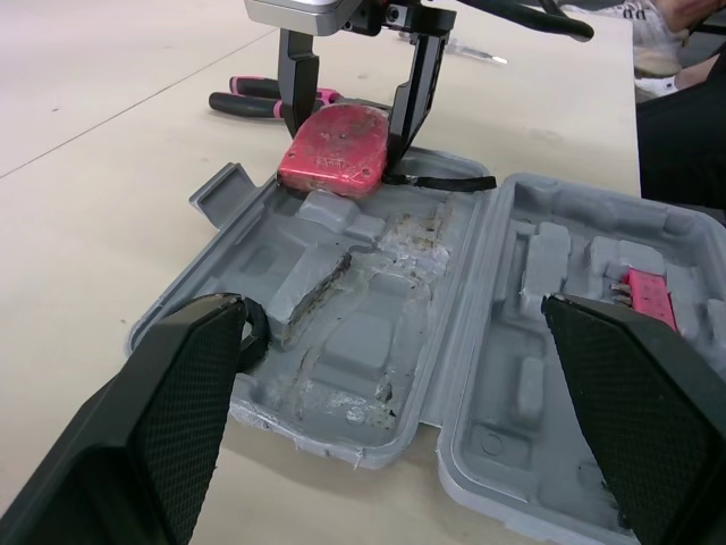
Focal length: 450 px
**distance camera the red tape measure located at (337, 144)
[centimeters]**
Roughly 26.2 cm

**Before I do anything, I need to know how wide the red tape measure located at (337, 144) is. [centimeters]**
Roughly 5.6 cm

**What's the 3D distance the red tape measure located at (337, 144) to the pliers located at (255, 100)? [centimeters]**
Roughly 13.9 cm

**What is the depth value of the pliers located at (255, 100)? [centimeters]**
Roughly 36.2 cm

